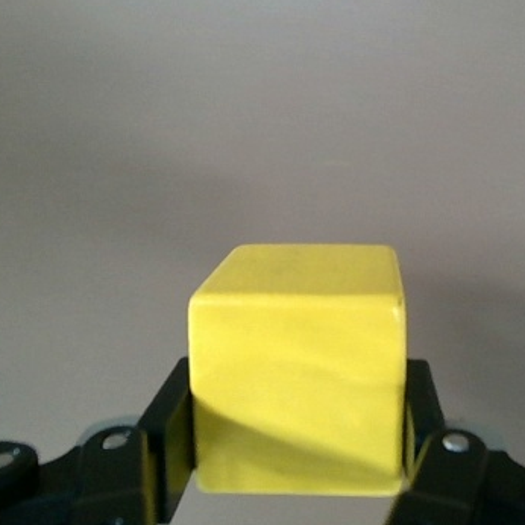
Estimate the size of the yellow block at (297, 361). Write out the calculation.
True span ≈ 6.8 cm
Edges: (297, 245), (297, 492)
Apparent span = 492 − 245 = 247 px
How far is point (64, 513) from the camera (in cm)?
8.9
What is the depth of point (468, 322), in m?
0.310
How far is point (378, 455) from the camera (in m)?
0.133
